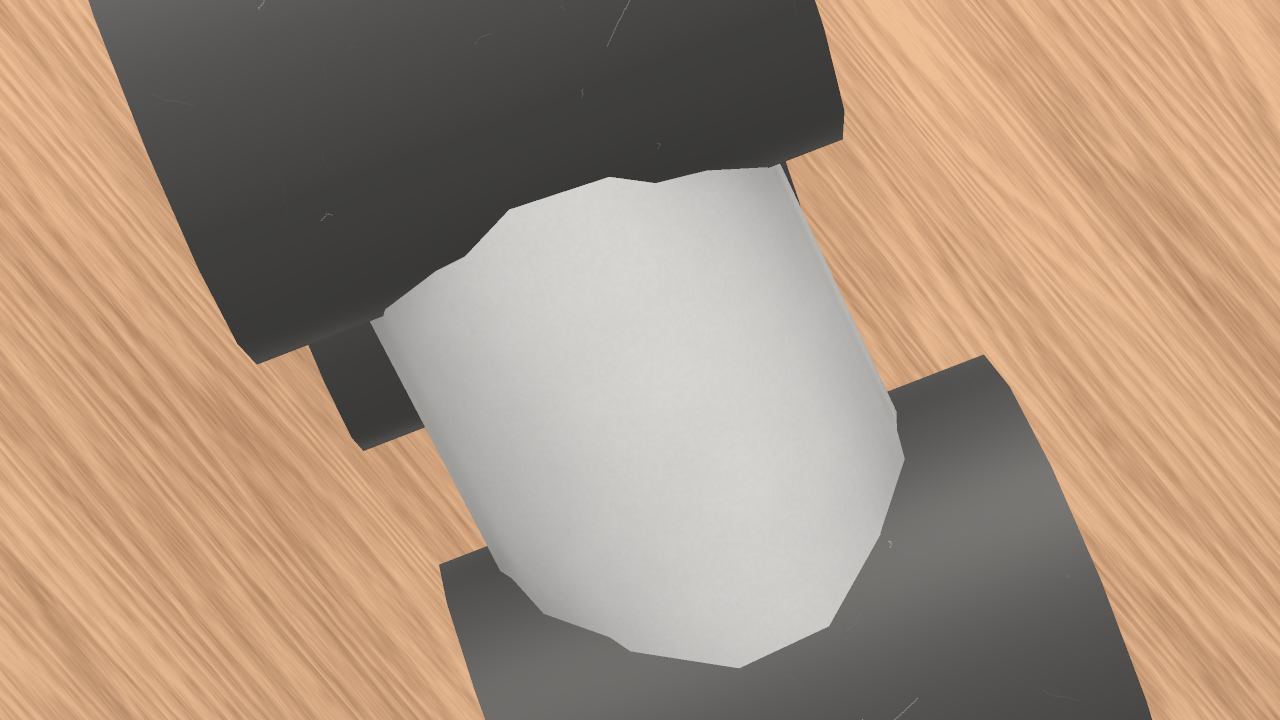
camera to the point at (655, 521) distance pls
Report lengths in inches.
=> 22.6 in
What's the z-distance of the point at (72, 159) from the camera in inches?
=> 35.5 in
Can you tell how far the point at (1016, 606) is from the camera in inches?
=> 22.9 in
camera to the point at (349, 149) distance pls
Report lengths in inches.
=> 21.2 in
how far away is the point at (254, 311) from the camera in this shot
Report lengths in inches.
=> 21.8 in
